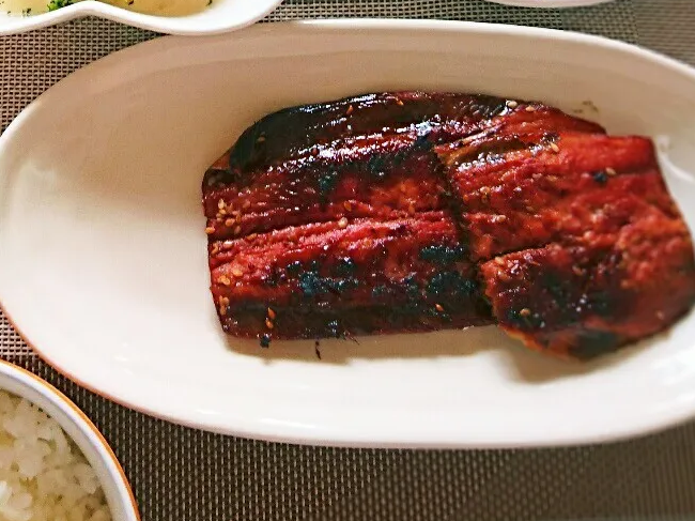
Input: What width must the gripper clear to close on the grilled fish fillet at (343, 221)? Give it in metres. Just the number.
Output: 0.068
